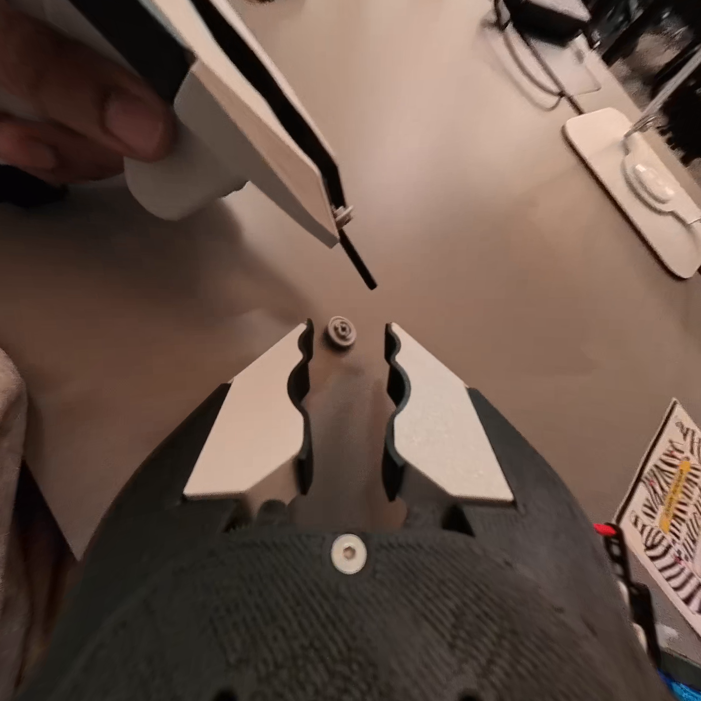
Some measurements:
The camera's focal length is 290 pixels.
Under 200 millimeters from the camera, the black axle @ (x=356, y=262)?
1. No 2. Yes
2. Yes
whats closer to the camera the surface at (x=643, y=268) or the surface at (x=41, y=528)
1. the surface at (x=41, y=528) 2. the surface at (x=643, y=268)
1. the surface at (x=41, y=528)
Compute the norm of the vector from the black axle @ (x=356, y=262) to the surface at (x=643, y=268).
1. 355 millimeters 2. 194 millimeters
1. 355 millimeters
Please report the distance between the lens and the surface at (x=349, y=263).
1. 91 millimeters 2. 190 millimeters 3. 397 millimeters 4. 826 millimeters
2. 190 millimeters
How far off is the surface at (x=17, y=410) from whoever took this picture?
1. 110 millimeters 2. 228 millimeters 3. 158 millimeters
1. 110 millimeters
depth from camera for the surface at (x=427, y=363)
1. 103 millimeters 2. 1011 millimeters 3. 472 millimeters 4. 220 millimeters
1. 103 millimeters
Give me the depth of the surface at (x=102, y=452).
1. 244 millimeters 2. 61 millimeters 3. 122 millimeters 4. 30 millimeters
3. 122 millimeters
